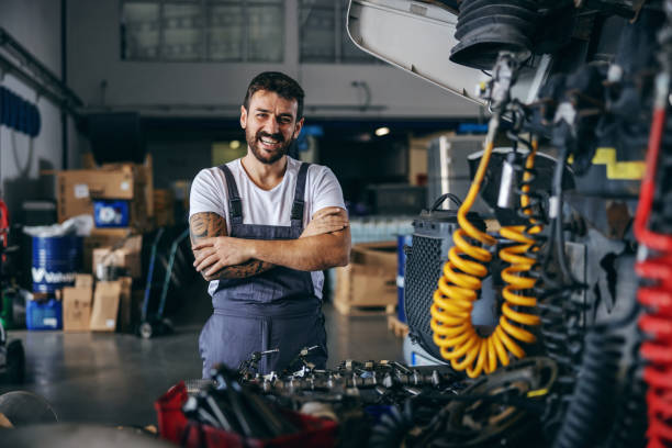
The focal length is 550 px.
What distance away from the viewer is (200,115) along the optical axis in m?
10.0

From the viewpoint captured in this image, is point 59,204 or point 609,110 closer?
point 609,110

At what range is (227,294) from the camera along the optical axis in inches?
67.7

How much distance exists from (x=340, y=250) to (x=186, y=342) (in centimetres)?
347

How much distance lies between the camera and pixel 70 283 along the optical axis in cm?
549

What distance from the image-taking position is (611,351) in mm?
706

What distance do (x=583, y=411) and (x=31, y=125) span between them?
729cm

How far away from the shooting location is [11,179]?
6027mm

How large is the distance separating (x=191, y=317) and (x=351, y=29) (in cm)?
486

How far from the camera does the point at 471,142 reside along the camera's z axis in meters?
4.62

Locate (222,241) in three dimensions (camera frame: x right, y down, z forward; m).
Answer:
(-0.35, 0.05, 1.70)

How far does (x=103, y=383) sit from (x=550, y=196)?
11.5 ft

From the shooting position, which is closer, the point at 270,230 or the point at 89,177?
the point at 270,230

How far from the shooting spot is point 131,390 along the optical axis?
3.57m

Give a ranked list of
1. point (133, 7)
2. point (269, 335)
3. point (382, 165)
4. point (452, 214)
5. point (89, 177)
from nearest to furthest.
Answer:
point (452, 214) < point (269, 335) < point (89, 177) < point (133, 7) < point (382, 165)

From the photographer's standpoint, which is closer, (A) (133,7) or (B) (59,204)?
(B) (59,204)

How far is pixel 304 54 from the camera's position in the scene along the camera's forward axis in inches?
413

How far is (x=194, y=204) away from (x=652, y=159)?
4.60ft

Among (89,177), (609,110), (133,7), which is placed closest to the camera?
(609,110)

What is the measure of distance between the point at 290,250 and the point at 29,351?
3.75 m

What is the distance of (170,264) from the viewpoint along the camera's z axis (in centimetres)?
541

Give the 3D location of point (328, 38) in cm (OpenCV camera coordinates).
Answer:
(-14, -353, 1056)

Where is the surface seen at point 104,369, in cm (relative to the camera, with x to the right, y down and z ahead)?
(-168, 106, 403)
